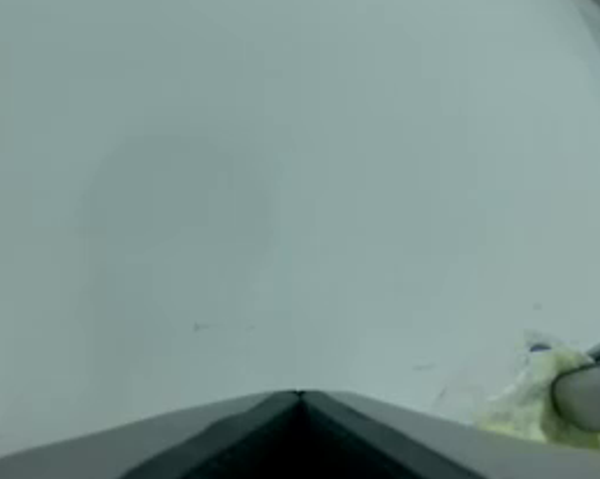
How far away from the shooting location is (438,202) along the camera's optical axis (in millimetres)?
492

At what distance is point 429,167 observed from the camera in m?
0.501

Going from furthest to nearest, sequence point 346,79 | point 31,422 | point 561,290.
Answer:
point 561,290 > point 346,79 > point 31,422

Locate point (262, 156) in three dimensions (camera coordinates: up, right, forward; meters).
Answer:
(0.101, -0.045, 0.414)

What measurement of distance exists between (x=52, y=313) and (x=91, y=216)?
10.7 cm

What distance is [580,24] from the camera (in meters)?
0.966

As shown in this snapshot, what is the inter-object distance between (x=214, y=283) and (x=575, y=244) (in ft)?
2.249

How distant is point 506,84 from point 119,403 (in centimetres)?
85.0

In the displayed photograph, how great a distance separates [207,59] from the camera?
417 mm

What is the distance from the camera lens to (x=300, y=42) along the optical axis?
18.66 inches

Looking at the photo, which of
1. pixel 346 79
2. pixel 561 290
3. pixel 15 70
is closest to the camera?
pixel 15 70

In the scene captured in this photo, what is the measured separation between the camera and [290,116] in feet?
1.443

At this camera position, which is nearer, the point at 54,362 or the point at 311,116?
the point at 54,362

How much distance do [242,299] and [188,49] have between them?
0.328 m

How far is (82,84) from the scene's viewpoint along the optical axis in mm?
354

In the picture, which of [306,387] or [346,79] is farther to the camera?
[346,79]

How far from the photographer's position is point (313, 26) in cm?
49.0

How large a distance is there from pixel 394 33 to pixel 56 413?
28.43 inches

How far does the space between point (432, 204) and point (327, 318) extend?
0.756 ft

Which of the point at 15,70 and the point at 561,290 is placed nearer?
the point at 15,70

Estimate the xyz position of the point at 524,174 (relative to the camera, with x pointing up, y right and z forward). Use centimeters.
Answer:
(11.9, 42.1, 58.4)

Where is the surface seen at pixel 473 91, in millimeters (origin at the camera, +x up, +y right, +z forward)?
(278, 329, 588)

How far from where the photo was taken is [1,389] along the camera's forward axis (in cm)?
26.3
